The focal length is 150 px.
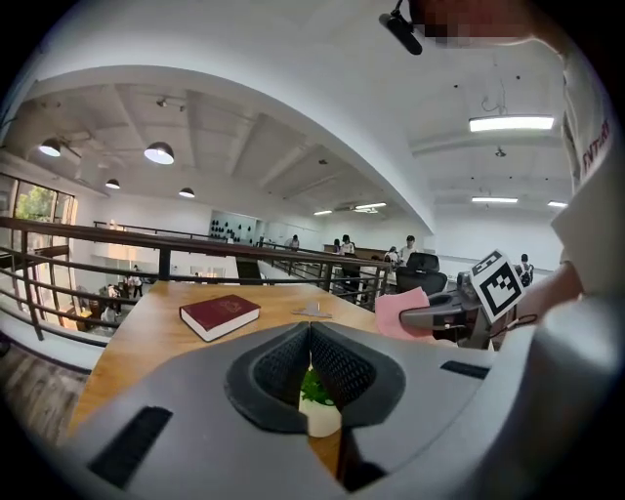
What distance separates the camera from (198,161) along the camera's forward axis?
3748 mm

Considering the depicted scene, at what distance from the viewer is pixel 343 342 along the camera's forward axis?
73 millimetres

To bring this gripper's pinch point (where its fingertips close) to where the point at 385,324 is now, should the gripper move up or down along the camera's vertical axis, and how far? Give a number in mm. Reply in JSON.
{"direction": "down", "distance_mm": 82}

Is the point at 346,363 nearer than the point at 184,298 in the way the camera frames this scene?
Yes

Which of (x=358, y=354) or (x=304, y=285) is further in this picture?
(x=304, y=285)

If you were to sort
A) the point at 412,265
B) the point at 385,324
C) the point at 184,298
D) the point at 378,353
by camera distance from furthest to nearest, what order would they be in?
1. the point at 412,265
2. the point at 184,298
3. the point at 385,324
4. the point at 378,353

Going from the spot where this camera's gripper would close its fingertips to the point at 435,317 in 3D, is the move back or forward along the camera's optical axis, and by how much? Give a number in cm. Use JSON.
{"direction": "forward", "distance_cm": 5.6}

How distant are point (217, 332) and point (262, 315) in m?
0.20

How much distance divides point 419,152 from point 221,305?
3.93 metres

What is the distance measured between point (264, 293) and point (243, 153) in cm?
455.4

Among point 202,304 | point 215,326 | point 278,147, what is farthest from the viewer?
point 278,147

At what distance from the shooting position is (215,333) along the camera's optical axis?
0.31 metres

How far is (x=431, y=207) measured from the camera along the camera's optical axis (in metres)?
3.57

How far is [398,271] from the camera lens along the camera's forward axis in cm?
138.3

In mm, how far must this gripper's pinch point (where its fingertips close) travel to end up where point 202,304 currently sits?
467

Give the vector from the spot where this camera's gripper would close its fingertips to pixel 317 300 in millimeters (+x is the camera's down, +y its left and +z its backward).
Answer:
(224, -40, -682)

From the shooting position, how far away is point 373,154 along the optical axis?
5.189 feet

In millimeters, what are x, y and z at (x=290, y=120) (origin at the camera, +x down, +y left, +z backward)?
(-1120, 161, -1023)

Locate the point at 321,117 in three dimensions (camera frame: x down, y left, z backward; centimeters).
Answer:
(-121.0, -11.4, -107.2)

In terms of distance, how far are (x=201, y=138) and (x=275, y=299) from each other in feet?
15.30

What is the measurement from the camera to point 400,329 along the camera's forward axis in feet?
0.70

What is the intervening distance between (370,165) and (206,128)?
151.81 inches

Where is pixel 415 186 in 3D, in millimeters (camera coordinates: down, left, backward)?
(-1393, -2294, -2637)

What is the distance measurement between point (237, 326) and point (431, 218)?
16.641 ft

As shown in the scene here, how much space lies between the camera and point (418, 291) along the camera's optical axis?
0.21 meters

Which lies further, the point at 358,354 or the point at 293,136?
the point at 293,136

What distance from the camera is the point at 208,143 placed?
304.0 cm
